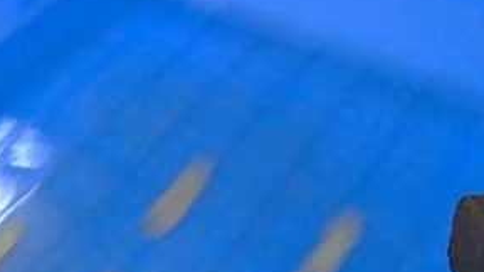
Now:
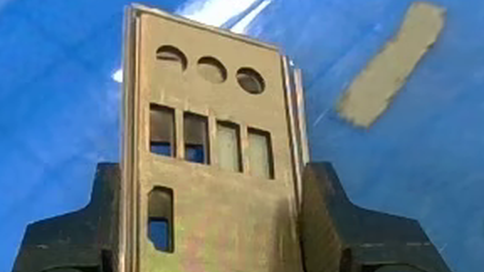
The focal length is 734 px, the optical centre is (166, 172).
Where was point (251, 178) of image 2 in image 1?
out of view
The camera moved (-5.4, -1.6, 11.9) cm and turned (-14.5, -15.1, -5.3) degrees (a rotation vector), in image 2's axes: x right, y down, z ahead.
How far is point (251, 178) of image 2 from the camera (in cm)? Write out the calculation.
Same point in image 1: out of view, so can't triangulate
Estimated depth ~ 16.4 cm
